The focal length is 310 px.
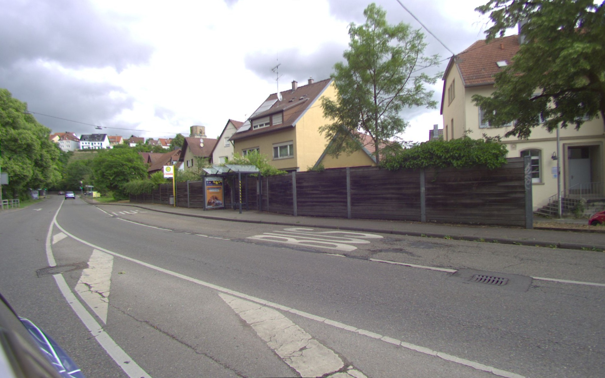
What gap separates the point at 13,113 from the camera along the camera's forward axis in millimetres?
41002

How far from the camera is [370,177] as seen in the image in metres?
12.4

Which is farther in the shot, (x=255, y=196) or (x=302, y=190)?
(x=255, y=196)

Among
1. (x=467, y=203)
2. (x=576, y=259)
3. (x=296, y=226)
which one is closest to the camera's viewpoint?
(x=576, y=259)

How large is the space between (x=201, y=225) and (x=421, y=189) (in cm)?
927

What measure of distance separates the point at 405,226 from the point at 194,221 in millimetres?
10653

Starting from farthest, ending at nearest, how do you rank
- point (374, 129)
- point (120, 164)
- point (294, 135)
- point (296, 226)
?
point (120, 164) > point (294, 135) > point (374, 129) > point (296, 226)

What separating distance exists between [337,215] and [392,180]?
9.38 feet

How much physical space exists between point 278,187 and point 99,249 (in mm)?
9218

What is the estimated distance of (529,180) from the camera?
9069 millimetres

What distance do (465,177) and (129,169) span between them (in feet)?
138

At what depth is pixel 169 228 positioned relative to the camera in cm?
1408

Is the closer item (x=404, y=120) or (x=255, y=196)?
(x=404, y=120)

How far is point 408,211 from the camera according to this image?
37.4ft

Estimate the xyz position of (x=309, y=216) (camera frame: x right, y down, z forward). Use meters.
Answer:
(0.55, 1.29, 14.35)

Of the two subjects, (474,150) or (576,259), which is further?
(474,150)

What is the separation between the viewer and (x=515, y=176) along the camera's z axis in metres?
9.33

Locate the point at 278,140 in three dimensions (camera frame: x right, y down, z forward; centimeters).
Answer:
(-180, -431, 2936)

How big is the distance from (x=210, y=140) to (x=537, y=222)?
51.9 m

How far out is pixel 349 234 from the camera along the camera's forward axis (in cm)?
978

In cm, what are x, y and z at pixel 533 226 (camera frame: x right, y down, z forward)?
(677, 107, 903)

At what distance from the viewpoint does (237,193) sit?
2107 cm

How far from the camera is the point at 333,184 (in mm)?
13545
